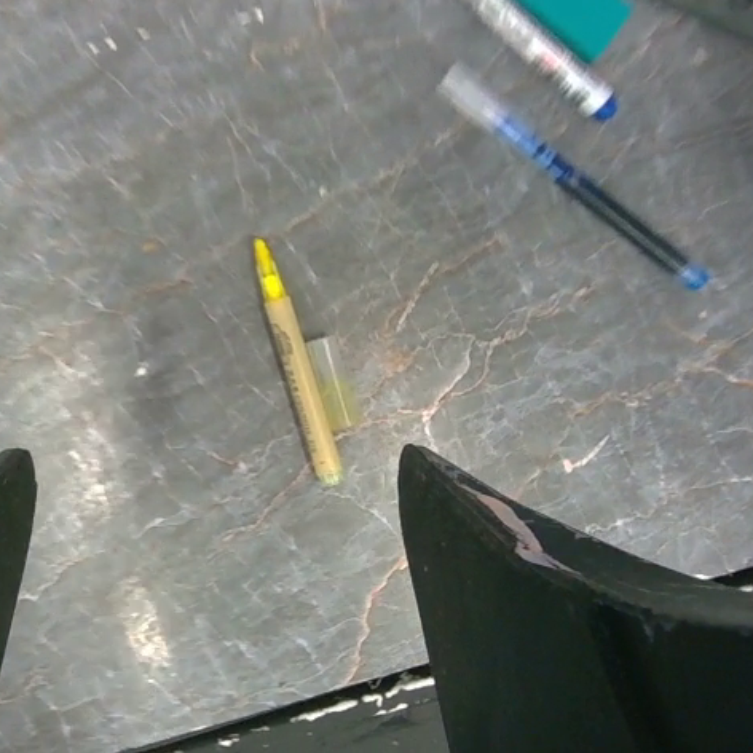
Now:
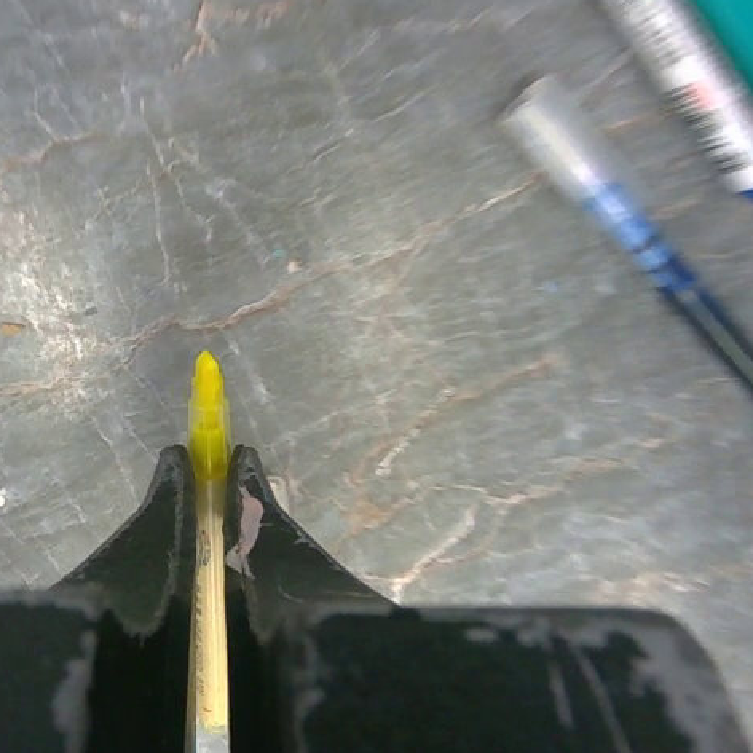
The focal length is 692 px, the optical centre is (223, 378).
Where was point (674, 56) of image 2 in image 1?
[526, 40]
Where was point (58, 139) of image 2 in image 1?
[174, 127]
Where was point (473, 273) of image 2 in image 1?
[436, 185]
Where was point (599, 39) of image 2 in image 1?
[486, 40]
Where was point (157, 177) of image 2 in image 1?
[233, 144]
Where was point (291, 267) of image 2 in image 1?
[321, 192]
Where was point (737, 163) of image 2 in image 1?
[581, 97]
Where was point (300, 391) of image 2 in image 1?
[337, 274]
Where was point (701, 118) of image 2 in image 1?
[553, 74]
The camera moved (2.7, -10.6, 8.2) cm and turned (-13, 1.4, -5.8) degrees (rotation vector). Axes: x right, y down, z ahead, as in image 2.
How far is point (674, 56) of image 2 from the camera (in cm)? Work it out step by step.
Match in image 1: (526, 40)
Lens distortion: small
Without the rotation = (526, 40) rotated by (13, -1.4, 5.8) degrees = (595, -138)
Parallax in y = -138 - 56 = -194 px
Pixels from centre = -138 - 378 = -516 px
Depth = (focal length × move down - pixels from centre × move ahead) / parallax = (692 × (-10.6) - (-516) × 8.2) / (-194) = (-7335.2 - (-4231.2)) / (-194) = -3104 / (-194) = 16.0 cm
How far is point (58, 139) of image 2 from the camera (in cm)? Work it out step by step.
Match in image 1: (174, 127)
Lens distortion: small
Without the rotation = (174, 127) rotated by (13, -1.4, 5.8) degrees = (187, -76)
Parallax in y = -76 - 139 = -215 px
Pixels from centre = -76 - 378 = -454 px
Depth = (focal length × move down - pixels from centre × move ahead) / parallax = (692 × (-10.6) - (-454) × 8.2) / (-215) = (-7335.2 - (-3722.8)) / (-215) = -3612.4 / (-215) = 16.8 cm
